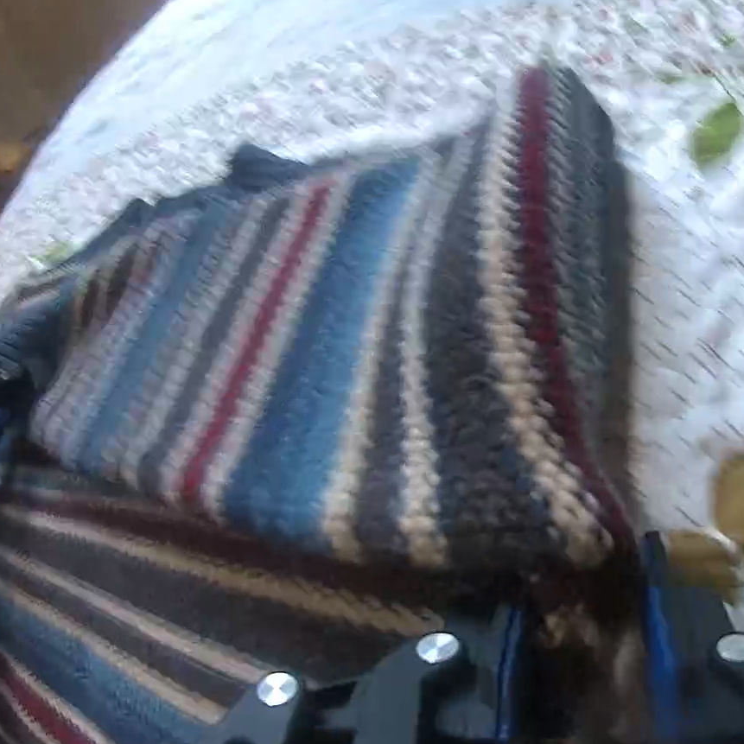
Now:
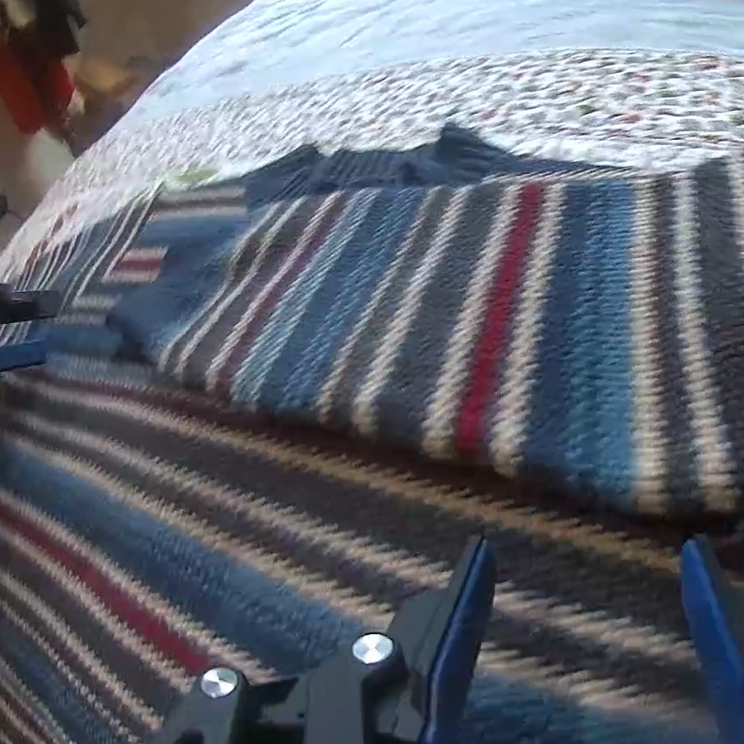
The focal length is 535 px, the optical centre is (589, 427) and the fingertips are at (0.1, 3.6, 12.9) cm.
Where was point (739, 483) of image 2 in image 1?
[448, 530]
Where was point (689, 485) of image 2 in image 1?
[388, 530]
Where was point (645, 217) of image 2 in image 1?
[414, 192]
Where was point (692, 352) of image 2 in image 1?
[410, 347]
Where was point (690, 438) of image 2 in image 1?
[397, 465]
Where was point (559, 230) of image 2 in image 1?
[330, 232]
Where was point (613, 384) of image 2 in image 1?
[331, 398]
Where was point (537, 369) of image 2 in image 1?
[273, 398]
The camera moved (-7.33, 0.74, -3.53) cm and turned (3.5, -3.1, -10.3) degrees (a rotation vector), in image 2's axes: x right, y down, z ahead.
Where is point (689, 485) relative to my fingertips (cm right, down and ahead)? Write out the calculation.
Same point in image 1: (388, 530)
Lens distortion: small
Corrected for the turn = (388, 530) rotated by (-3.5, 3.1, 10.3) degrees = (400, 527)
Parallax in x = 400 - 689 = -289 px
Pixels from centre = 400 - 589 = -189 px
Depth = (focal length × move right - pixels from centre × move ahead) / parallax = (535 × (-7.33) - (-189) × (-3.53)) / (-289) = (-3921.55 - 667.17) / (-289) = -4588.72 / (-289) = 15.9 cm
Right of the camera = (x - centre x) × depth / focal length = (689 - 589) × 15.9 / 535 = 3.0 cm
Down from the camera = (y - centre y) × depth / focal length = (485 - 427) × 15.9 / 535 = 1.7 cm
From the fingertips = (right, down, depth) - fingertips = (3.0, 1.7, 15.9) - (0.1, 3.6, 12.9) = (2.9, -1.9, 3.0) cm
Is that point where the fingertips would close? no
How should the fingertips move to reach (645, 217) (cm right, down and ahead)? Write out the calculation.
Same point in image 1: (414, 192)
Lens distortion: too large to triangulate
Depth by eye ≈ 22.3 cm
Right of the camera ≈ 2.5 cm
Down from the camera ≈ -9.3 cm
From the fingertips = (right, down, depth) - fingertips = (2.5, -9.3, 22.3) - (0.1, 3.6, 12.9) = (2.4, -12.9, 9.4) cm
Is that point where the fingertips would close? no
